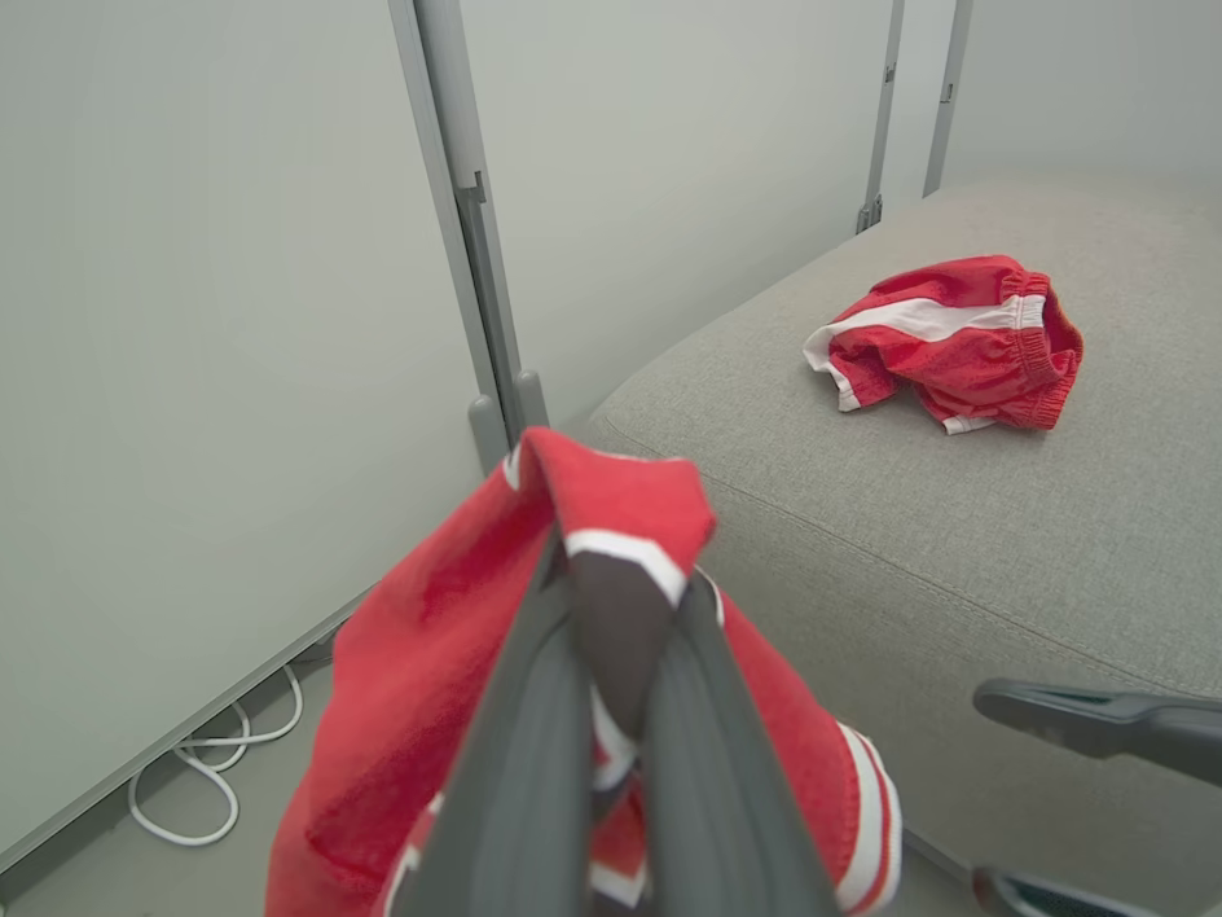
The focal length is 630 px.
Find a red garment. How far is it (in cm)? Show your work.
Position in the image: (961, 328)
Opposite edges: (939, 263), (947, 429)
Apparent span = sqrt((947 - 939)**2 + (429 - 263)**2) = 166 px
Real span ~ 12.3 cm
Distance = focal length * real span / apparent span = 630 * 12.3 / 166 = 46.7 cm
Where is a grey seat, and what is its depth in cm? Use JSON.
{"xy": [1099, 554], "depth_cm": 37.3}
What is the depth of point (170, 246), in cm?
50.1
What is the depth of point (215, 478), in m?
0.592
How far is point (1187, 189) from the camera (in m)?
0.913
